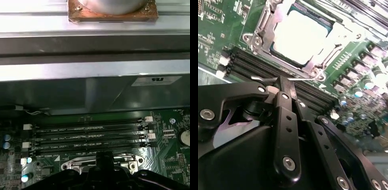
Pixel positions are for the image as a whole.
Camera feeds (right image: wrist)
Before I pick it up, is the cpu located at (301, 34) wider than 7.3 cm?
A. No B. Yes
A
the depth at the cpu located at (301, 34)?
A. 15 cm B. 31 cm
A
